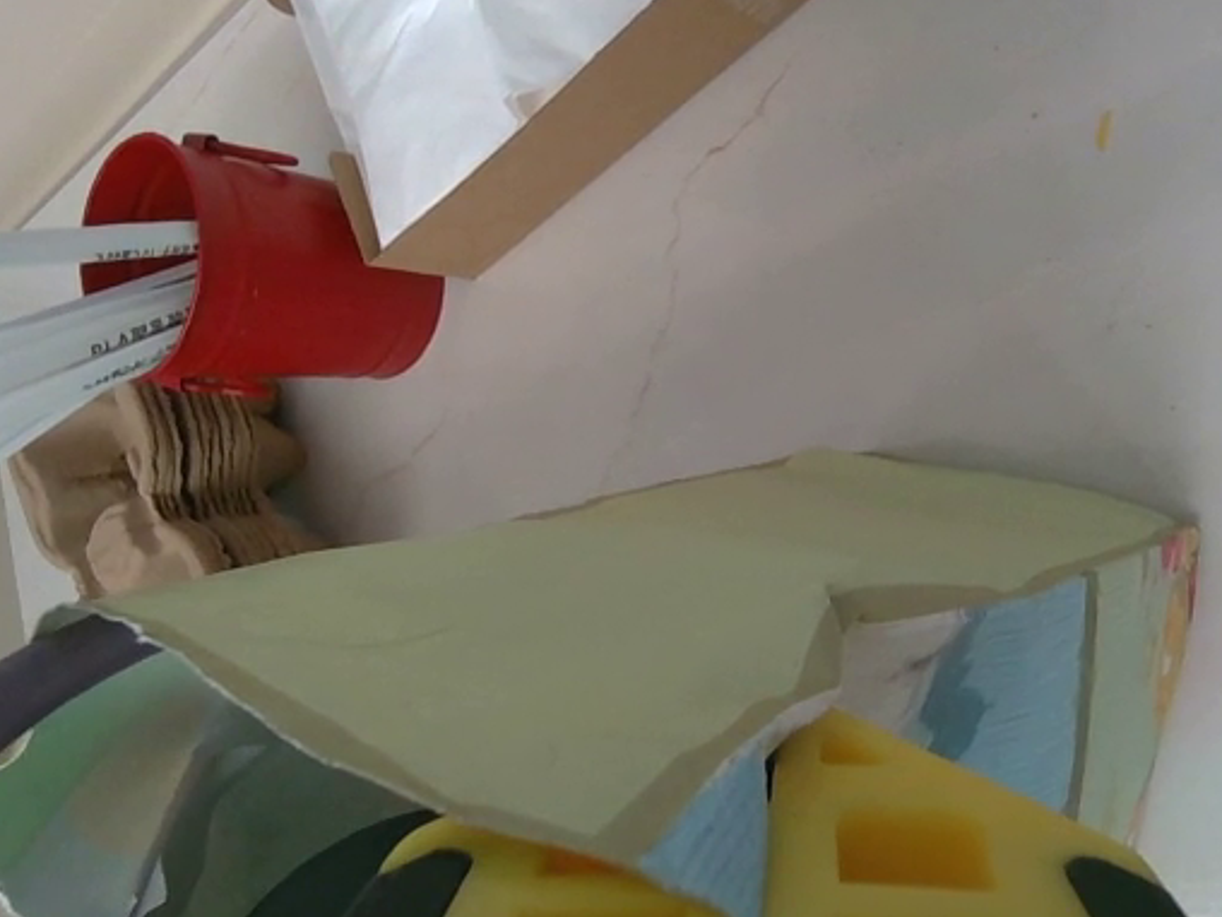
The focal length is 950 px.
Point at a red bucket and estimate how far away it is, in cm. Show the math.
Pixel: (289, 302)
Edges: (253, 392), (272, 154)
Size in pixels = √((272 - 253)² + (392 - 154)²) = 239 px
Real size ≈ 10.3 cm
Distance from the camera = focal length · real size / size in pixels = 950 · 10.3 / 239 = 40.9 cm
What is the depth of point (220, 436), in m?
0.447
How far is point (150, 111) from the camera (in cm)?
59.2
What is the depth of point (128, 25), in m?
0.563
